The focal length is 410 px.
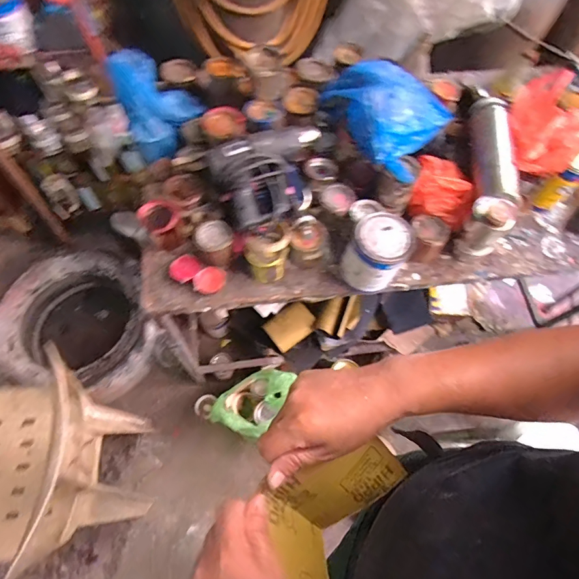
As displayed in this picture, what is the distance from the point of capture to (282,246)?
2.497 feet

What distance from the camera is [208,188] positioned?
2.798 feet

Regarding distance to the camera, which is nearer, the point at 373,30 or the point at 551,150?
the point at 551,150

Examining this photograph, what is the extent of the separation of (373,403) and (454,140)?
753mm

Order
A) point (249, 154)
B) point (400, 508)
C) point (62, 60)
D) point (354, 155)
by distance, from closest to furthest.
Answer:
point (400, 508), point (249, 154), point (354, 155), point (62, 60)

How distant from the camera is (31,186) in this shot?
4.251 ft

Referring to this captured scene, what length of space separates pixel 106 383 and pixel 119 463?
0.873ft

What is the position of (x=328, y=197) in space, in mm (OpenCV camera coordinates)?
(79, -184, 809)

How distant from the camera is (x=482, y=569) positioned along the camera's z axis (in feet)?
0.913

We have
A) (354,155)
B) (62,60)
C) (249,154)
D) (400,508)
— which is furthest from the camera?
(62,60)

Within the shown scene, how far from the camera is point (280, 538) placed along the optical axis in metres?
0.374

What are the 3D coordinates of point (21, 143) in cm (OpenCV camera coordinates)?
(-81.5, -44.3, 123.2)

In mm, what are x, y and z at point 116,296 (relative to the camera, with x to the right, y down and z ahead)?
(-677, 29, 1587)

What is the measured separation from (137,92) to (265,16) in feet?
1.490

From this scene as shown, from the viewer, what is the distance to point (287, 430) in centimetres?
35.5

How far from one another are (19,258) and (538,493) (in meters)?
1.880

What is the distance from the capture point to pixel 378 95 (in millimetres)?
737

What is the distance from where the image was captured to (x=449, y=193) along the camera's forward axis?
799mm

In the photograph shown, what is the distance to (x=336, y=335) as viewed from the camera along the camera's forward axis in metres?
1.262

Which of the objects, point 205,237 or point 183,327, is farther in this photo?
point 183,327

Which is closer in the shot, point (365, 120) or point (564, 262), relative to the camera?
point (365, 120)

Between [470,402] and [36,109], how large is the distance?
4.639ft

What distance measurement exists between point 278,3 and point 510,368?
1.085m
